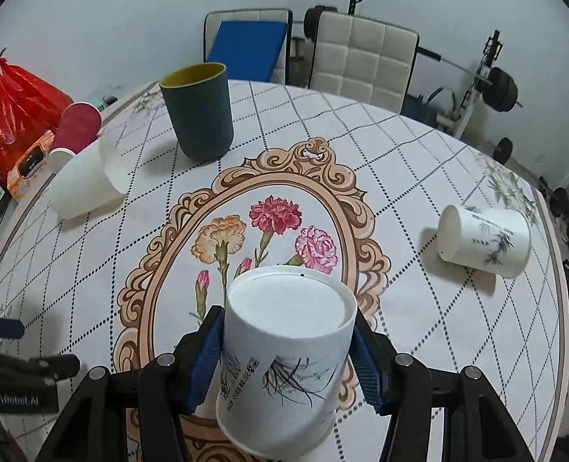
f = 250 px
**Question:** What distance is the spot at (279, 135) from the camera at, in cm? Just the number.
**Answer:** 33.2

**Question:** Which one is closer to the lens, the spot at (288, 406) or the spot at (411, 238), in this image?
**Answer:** spot at (288, 406)

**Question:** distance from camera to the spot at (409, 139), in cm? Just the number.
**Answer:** 34.3

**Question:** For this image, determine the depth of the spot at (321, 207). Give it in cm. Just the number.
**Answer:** 27.0

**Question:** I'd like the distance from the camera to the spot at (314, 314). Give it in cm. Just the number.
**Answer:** 9.2

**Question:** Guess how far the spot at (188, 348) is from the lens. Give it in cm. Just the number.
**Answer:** 7.8

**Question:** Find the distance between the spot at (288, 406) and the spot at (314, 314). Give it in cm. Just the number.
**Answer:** 4.0

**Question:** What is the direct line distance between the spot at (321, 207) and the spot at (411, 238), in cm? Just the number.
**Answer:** 11.0

